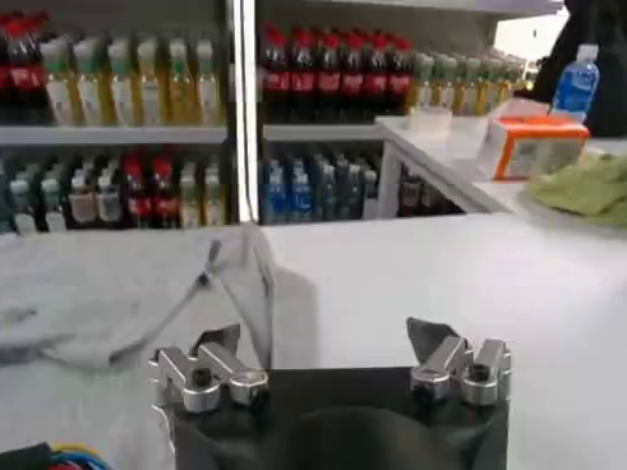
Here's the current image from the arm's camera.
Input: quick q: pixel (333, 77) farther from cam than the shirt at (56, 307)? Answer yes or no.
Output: yes
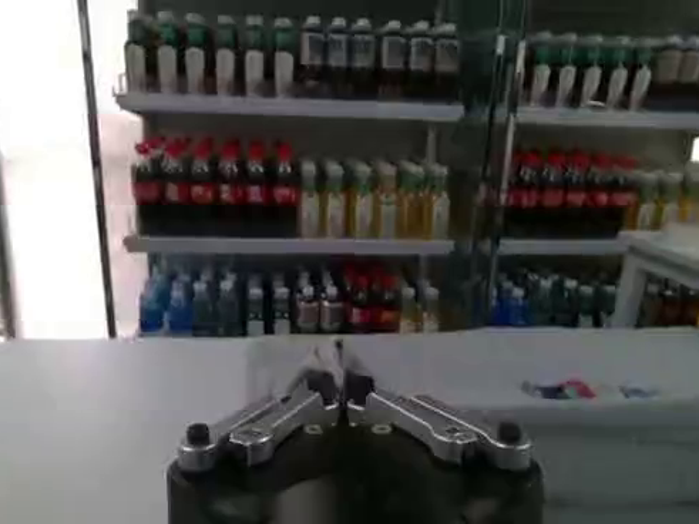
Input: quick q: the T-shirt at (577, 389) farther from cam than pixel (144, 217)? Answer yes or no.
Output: no
